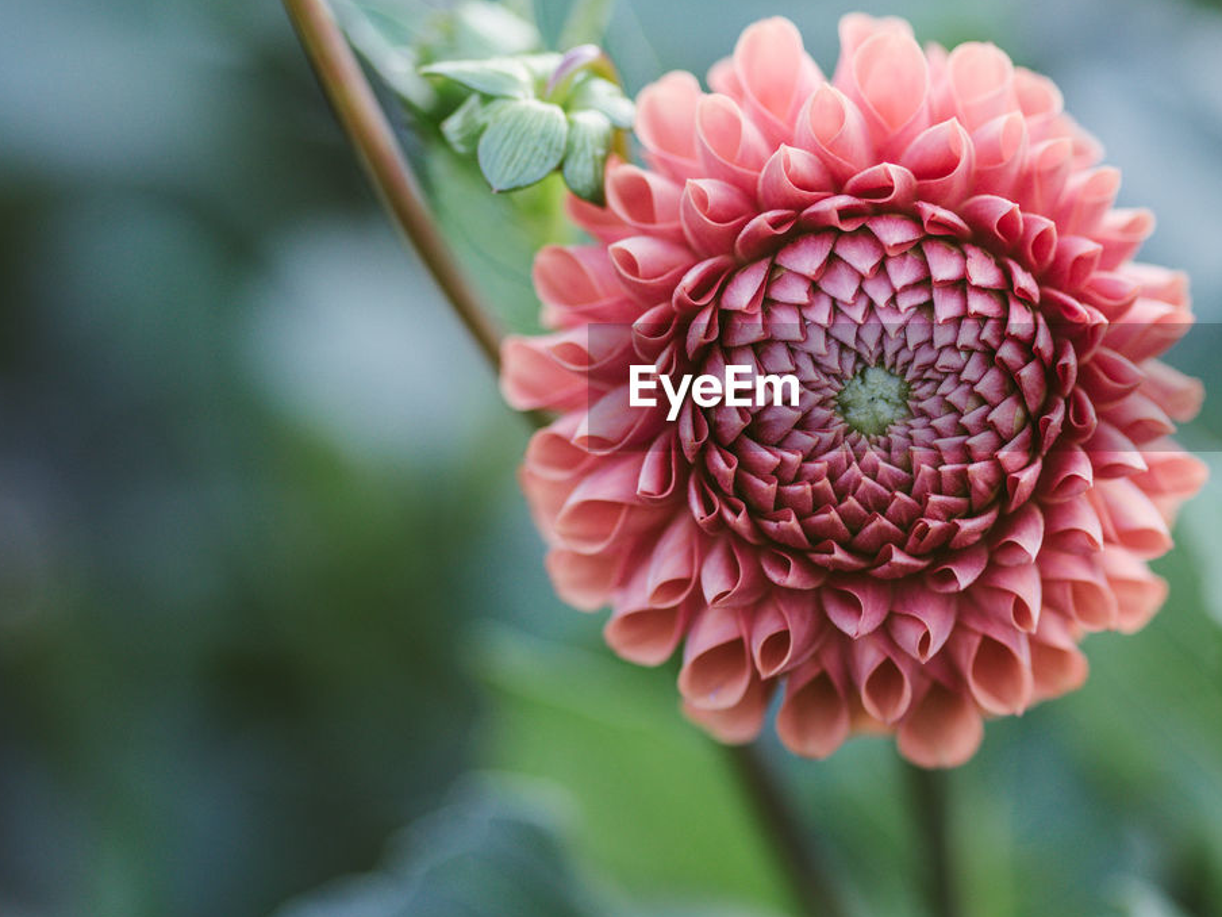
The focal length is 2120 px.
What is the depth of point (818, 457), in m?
0.286
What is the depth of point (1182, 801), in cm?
45.4
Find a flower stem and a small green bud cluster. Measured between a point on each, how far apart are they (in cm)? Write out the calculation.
Flower stem: pixel (358, 98), depth ≈ 29.2 cm
Small green bud cluster: pixel (526, 103), depth ≈ 28.3 cm
Difference in the image plane ≈ 2.5 cm
Depth difference = 29.2 - 28.3 = 0.9 cm
Straight-line distance = √(difference in the image plane² + depth difference²) = √(2.5² + 0.9²) = 2.7 cm
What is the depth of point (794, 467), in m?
0.284
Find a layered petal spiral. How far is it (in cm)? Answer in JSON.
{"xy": [892, 415], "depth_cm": 28.9}
